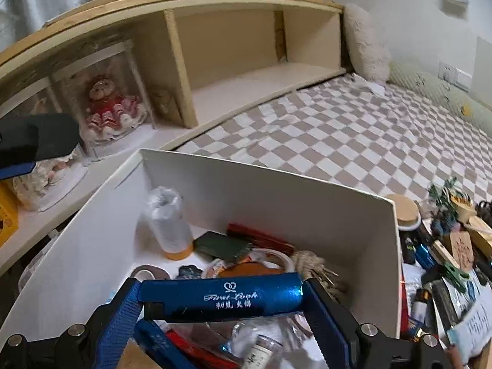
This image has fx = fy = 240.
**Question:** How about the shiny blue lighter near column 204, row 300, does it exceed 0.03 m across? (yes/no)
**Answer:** no

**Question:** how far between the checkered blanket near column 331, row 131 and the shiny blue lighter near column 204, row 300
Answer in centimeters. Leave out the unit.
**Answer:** 49

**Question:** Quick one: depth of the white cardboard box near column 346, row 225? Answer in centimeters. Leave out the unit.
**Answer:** 20

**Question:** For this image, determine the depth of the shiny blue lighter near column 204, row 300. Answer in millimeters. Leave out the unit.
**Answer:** 102

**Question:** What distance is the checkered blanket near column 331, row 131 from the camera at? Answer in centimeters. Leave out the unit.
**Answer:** 46

